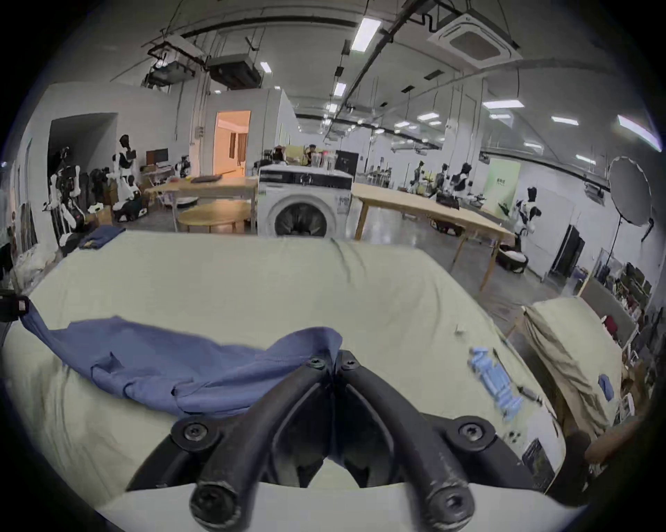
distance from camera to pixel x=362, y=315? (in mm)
Pixel x=362, y=315 sits about 483 mm away.
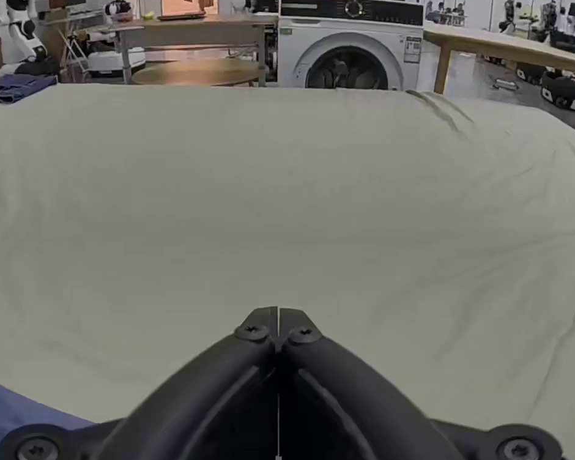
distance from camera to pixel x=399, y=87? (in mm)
Pixel x=399, y=87 sits about 1304 mm away.
